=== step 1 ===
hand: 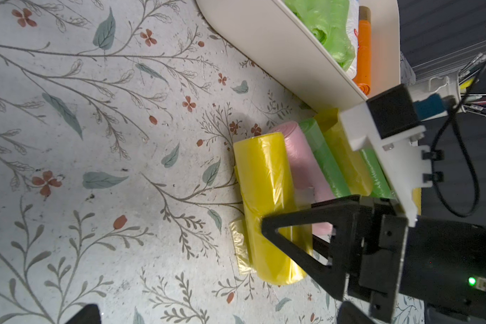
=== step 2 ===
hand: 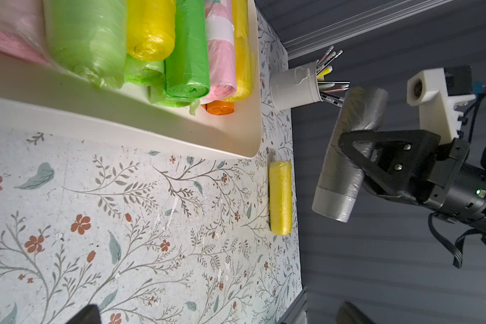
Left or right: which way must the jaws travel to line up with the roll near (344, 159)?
Right.

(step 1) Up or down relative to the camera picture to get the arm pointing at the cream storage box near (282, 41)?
Up.

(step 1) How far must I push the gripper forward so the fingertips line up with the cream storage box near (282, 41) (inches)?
8.4 in.

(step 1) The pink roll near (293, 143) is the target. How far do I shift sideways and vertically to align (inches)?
Right by 3.2 in; up by 0.3 in.

